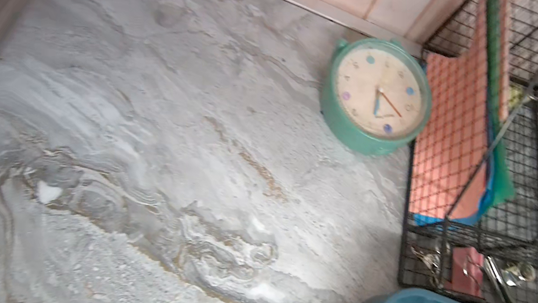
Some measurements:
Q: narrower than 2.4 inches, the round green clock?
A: Nope.
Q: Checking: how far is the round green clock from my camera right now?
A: 13.7 inches.
